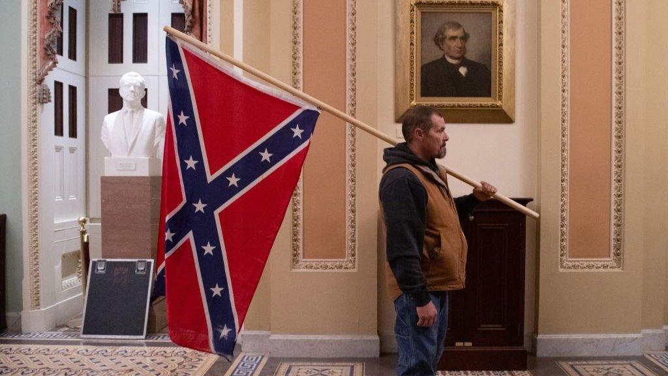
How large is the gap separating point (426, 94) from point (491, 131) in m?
0.57

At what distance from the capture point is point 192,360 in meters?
3.70

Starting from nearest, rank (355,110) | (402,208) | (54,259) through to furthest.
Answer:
(402,208) < (355,110) < (54,259)

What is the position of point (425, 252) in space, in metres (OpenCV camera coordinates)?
(0.37, 0.26, 2.09)

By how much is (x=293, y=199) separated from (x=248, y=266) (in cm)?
157

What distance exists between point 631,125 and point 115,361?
13.6 ft

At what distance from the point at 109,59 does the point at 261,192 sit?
391 centimetres

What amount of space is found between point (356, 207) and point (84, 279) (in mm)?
2607

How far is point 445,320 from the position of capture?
2230 mm

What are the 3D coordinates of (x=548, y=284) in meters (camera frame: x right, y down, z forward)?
(1.61, 0.72, 3.80)

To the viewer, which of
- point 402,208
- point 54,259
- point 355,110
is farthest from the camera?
point 54,259

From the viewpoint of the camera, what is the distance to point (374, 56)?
375 centimetres

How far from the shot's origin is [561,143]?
379cm

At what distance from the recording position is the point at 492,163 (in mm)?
3891

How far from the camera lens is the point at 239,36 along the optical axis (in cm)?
391

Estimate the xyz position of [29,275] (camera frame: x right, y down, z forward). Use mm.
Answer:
(-2641, 760, 4398)

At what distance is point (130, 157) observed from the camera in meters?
4.39

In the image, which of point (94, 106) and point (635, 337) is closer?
point (635, 337)

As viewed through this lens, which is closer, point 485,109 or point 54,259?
point 485,109

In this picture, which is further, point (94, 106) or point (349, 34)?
point (94, 106)

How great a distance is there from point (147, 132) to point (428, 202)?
3.13 metres

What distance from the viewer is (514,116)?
387 cm

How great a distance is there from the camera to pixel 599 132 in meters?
3.79
